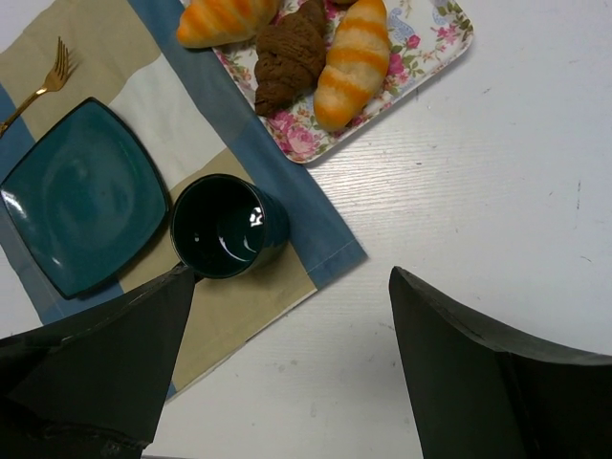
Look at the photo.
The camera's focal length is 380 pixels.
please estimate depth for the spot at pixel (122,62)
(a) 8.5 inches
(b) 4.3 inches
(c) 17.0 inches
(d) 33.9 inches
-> c
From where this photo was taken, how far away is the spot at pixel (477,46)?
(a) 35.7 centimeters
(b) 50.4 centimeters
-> a
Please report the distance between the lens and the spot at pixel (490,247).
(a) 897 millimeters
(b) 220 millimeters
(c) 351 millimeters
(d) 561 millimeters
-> c
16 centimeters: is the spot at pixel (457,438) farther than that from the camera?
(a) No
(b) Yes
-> a
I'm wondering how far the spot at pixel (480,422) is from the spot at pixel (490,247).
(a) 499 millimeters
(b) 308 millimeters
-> b
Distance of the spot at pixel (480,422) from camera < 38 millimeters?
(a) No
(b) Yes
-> a
